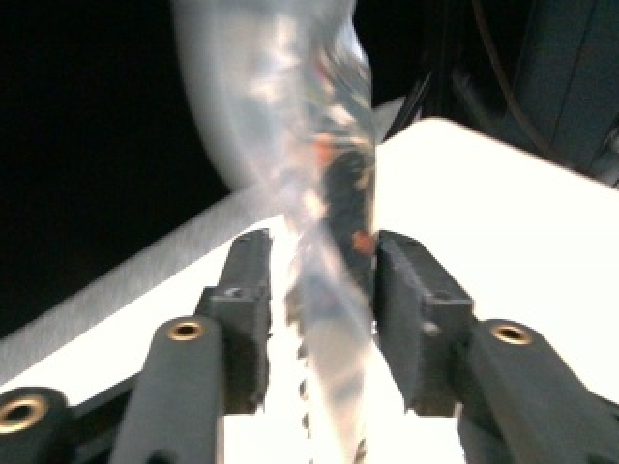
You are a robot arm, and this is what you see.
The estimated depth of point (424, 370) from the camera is 7.7 centimeters.
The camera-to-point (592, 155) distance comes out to 121.4 centimeters.
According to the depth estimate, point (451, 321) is 7.5 centimeters from the camera.
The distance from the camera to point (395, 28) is 114.6 centimeters.
